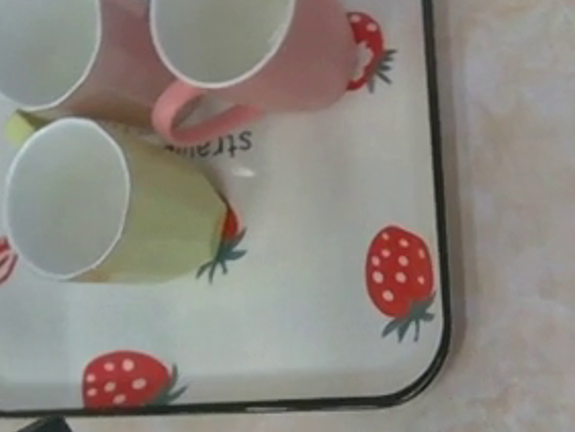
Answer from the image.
Give the depth of pixel x=416, y=412 relative to the camera. Measure in inches. Leave out the unit.
19.0
Which of these is closer to the viewer: pixel x=84, y=324 or pixel x=357, y=267?
pixel x=357, y=267
Report the depth value at pixel x=367, y=9. Measure in inches. Leave out the unit.
20.6
Please verify whether the lens is less than 8 inches from pixel x=518, y=121. Answer yes or no.
no
Where along the depth axis is pixel x=350, y=168, counting from the camera? Measure in inches. Leave out the unit.
20.3
Please tell me the depth of pixel x=205, y=115 as seen from the camera. Measure in inches. Leave out the unit.
21.2
